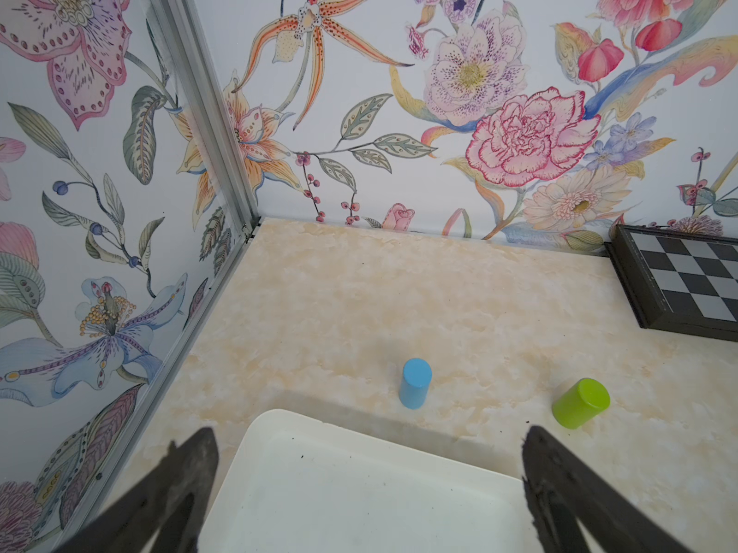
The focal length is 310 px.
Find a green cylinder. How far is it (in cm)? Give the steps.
Position in the image: (580, 402)
Edge pixels: (558, 423), (603, 386)
Size in pixels = sqrt((603 - 558)^2 + (423 - 386)^2) = 58 px
Real size: about 6.0 cm
Distance = focal length * real size / size in pixels = 310 * 6.0 / 58 = 32.1 cm
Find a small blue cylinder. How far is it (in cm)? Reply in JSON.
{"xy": [414, 383], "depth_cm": 30.7}
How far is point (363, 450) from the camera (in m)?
0.31
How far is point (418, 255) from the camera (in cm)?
49.8
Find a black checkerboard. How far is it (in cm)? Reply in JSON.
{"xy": [724, 288], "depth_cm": 41.2}
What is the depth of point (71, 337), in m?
0.31
